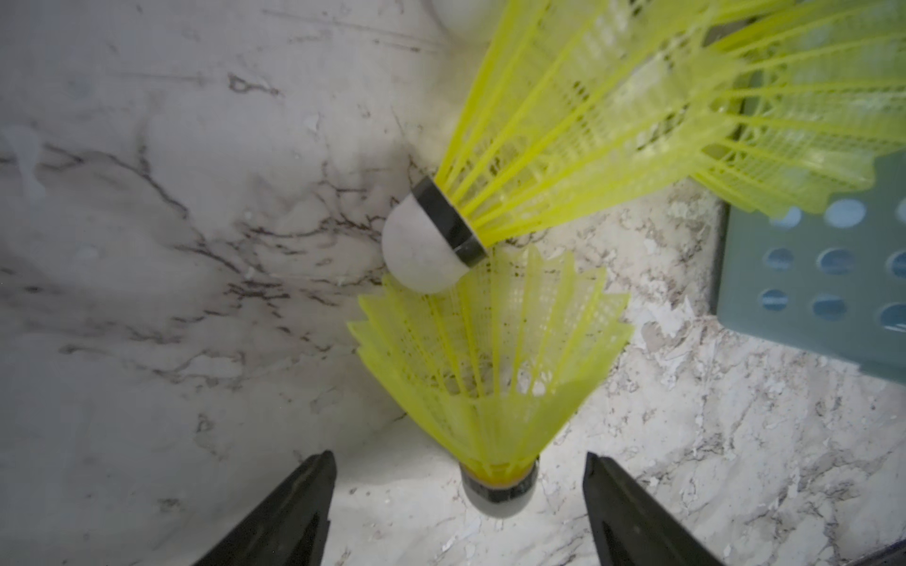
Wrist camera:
[request] Lateral offset direction of the shuttlecock at (492, 354) relative to the TCP: left or right?
A. left B. right
[reply] B
[request] Along the gripper's pointing direction, how far is the fingertip plane from the shuttlecock at (492, 354)?
A. 6.0cm B. 2.8cm
[reply] B
